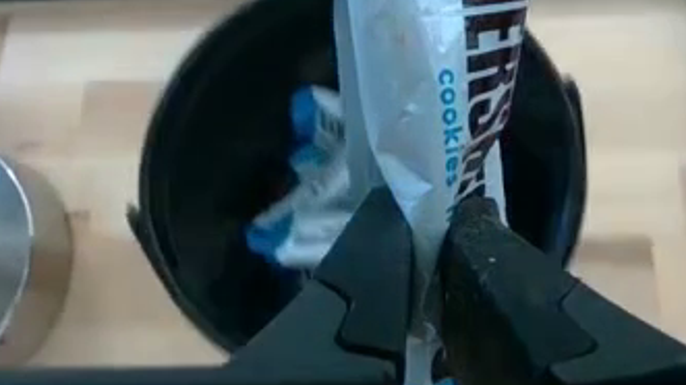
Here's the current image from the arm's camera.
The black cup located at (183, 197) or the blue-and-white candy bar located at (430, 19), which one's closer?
That's the blue-and-white candy bar.
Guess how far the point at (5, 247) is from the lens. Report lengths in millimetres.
323 millimetres from the camera.
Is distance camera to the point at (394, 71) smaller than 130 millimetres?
yes
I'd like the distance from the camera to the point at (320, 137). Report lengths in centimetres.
Roughly 31.6 centimetres from the viewpoint.
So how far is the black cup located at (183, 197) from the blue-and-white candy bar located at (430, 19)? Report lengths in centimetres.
My estimate is 18.2 centimetres.
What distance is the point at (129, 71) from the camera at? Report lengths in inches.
Around 14.8 inches.
